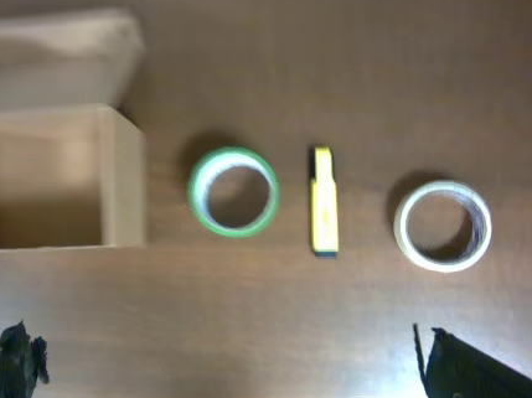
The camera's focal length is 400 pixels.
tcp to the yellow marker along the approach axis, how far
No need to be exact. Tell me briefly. 13 in from the fingertips.
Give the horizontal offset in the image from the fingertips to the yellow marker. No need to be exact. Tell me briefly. From here, 4 in to the right.
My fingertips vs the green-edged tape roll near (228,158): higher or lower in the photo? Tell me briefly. In the photo, the fingertips appear lower than the green-edged tape roll near (228,158).
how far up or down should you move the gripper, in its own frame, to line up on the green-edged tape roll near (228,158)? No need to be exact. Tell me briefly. The gripper should go 2 in down.
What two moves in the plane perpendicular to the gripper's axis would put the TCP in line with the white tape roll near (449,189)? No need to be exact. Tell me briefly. Shift 9 in to the right and 3 in down.
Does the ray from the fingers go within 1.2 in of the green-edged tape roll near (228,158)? No
